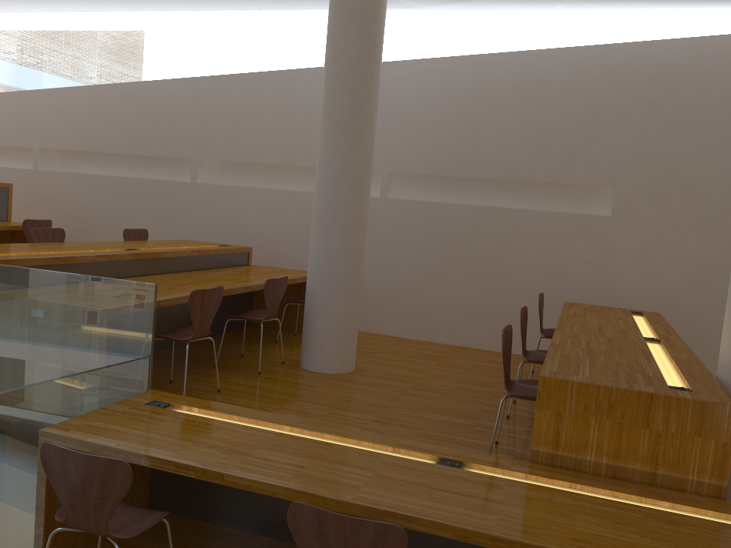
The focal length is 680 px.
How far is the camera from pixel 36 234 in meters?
5.55

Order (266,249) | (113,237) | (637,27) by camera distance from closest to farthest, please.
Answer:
(637,27)
(266,249)
(113,237)

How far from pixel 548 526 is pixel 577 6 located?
524 centimetres

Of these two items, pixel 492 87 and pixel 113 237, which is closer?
pixel 492 87

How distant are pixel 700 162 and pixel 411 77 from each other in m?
2.74

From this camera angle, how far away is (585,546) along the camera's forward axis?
219 cm

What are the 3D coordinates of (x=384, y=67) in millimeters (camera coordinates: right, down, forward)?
(190, -2051, 6780)

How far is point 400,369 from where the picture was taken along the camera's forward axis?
215 inches

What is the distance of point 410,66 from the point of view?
6.70m

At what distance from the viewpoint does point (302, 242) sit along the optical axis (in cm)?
716

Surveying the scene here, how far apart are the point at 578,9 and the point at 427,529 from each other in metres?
5.45

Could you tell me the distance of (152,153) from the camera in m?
7.67

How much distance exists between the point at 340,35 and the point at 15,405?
3.37 metres

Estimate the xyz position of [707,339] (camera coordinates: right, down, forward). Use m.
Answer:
(3.00, 0.57, 6.03)

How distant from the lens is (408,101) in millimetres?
6724

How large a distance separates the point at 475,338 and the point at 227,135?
340cm

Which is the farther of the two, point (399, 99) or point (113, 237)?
point (113, 237)

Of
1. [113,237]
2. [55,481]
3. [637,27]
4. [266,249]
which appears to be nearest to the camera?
[55,481]

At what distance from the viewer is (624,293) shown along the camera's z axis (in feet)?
20.4

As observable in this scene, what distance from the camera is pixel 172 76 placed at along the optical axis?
767cm

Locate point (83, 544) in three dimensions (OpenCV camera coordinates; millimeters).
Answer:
(-1265, 1214, 3048)

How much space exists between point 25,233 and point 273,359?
3197 millimetres

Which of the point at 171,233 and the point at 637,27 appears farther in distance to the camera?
the point at 171,233
